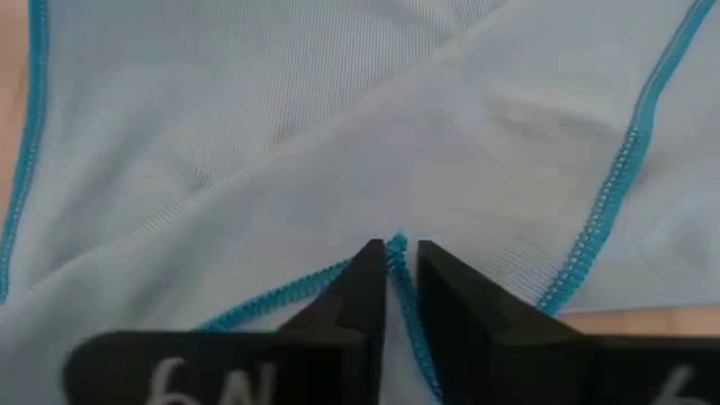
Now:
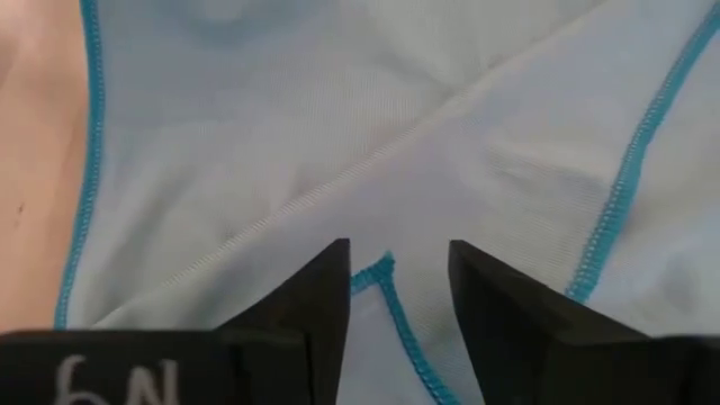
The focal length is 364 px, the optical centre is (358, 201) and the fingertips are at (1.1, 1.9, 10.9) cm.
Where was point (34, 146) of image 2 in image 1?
out of view
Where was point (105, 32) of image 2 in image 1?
out of view
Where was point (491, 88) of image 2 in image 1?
[489, 32]
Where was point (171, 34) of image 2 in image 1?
out of view
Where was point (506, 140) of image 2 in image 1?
[509, 89]
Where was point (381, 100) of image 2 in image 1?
[373, 46]
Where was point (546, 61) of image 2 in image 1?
[552, 6]
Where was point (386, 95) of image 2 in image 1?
[378, 40]
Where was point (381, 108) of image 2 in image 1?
[372, 53]
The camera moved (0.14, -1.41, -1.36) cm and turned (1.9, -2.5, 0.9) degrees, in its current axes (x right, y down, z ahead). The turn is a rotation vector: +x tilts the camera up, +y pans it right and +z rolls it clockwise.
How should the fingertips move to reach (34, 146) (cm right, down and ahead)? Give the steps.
Same point in image 1: out of view, so can't triangulate
Depth by eye: about 17.7 cm
Right of the camera: about -16.0 cm
Down from the camera: about -2.7 cm
Offset = (right, down, depth) - fingertips = (-16.0, -2.7, 17.7) - (1.1, 1.9, 10.9) = (-17.1, -4.6, 6.8) cm
If I closed now, would that point be between the fingertips? no
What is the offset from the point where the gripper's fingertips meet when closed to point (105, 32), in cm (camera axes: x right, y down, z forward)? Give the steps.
Same point in image 1: out of view, so can't triangulate
Depth by eye: about 18.6 cm
Right of the camera: about -13.1 cm
Down from the camera: about -8.8 cm
Offset = (right, down, depth) - fingertips = (-13.1, -8.8, 18.6) - (1.1, 1.9, 10.9) = (-14.2, -10.7, 7.7) cm
If I closed now, would that point be between the fingertips? no
